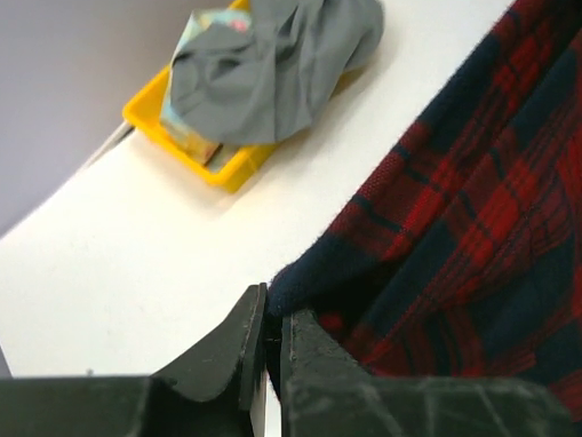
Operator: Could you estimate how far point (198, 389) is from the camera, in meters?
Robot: About 0.066 meters.
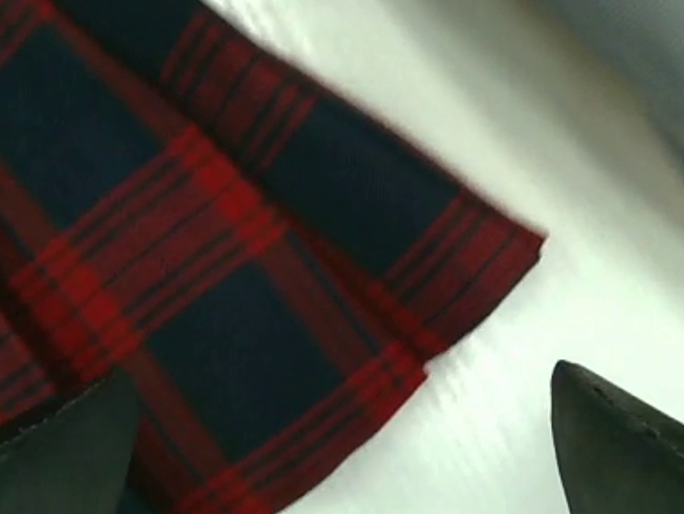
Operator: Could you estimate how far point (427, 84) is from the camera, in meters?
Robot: About 0.227 meters.
